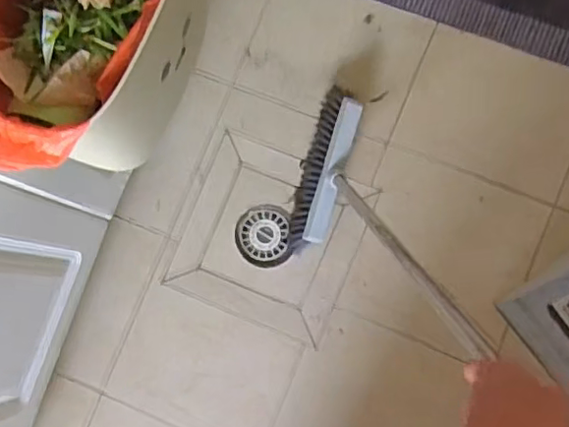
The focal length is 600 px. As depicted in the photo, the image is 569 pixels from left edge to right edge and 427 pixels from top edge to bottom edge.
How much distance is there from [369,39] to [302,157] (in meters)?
0.232

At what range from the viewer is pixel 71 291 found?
89.3 cm

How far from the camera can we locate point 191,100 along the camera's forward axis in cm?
105.0

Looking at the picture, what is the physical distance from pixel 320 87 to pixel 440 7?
0.792ft

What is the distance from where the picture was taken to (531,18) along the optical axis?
3.332 feet

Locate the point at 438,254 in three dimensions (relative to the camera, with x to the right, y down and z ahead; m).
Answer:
(0.258, 0.069, 1.003)

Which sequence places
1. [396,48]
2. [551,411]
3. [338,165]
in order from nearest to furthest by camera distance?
[551,411]
[338,165]
[396,48]

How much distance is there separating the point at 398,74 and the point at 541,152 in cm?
27.0

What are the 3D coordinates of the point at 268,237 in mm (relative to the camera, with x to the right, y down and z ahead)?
(-28, 42, 1039)

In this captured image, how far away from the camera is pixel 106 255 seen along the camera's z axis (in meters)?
1.027

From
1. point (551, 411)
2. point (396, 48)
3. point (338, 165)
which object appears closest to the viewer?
point (551, 411)

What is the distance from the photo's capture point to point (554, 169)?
3.275 feet

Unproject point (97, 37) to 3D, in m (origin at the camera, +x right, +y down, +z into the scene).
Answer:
(-0.150, -0.140, 0.478)

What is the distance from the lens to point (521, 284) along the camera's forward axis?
98.4cm

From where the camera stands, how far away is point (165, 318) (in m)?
1.026

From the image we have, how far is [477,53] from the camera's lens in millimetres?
1026

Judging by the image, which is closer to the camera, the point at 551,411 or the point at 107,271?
the point at 551,411

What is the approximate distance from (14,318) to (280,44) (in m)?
0.626

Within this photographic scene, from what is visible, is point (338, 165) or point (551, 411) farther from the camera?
point (338, 165)

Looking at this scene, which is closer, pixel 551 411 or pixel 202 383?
pixel 551 411

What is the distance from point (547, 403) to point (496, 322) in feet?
1.999

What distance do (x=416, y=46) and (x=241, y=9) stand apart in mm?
311

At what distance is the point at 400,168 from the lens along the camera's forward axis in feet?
3.338
